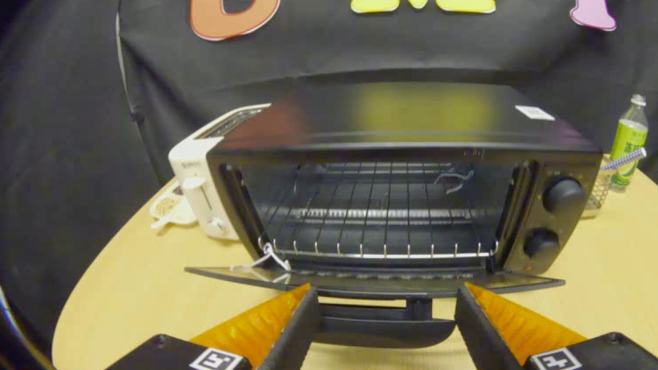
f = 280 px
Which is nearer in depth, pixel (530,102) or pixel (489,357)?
Pixel (489,357).

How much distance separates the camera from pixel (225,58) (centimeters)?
64.1 cm.

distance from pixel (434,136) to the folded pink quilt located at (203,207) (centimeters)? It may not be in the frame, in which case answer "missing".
missing

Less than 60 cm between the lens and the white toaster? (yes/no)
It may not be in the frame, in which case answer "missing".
Yes.

